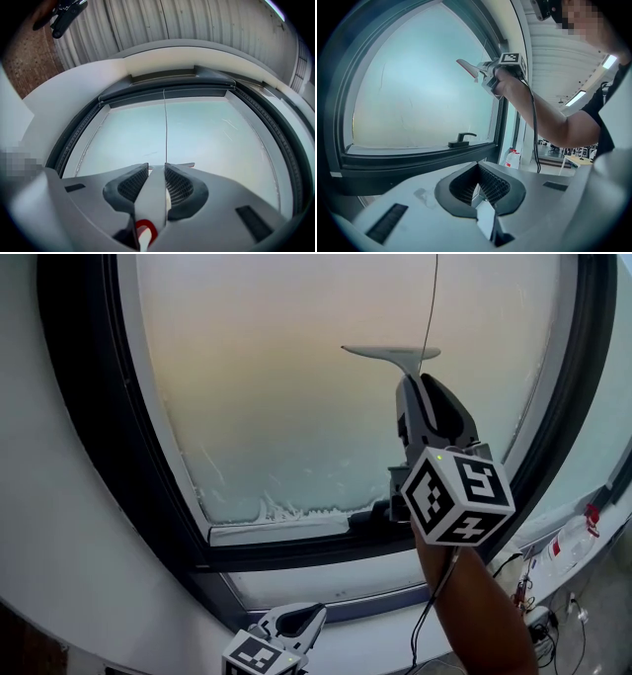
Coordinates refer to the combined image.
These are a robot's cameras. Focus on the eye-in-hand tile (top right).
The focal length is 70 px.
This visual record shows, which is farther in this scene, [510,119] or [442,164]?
[510,119]

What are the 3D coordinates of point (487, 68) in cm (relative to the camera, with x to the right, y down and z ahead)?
(4.0, -20.3, 22.1)

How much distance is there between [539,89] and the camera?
1.82 m

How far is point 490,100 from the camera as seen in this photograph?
0.62 m

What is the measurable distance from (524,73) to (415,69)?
35.0 centimetres

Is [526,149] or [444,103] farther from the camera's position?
[526,149]

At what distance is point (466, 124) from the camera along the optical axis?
0.41m

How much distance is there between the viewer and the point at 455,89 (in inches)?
12.40

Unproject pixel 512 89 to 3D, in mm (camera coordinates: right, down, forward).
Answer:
(99, -99, 178)

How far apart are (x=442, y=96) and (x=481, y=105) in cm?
30.0

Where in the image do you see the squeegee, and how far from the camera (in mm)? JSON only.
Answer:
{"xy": [467, 66], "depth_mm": 300}

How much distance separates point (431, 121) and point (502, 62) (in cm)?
30.4

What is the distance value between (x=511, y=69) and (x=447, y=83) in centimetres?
24.5

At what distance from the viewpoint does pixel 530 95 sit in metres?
0.16

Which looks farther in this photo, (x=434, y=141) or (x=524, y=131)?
(x=524, y=131)

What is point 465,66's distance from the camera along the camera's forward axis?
0.984 ft

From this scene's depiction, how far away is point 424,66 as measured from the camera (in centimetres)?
18.8

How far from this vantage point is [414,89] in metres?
0.18
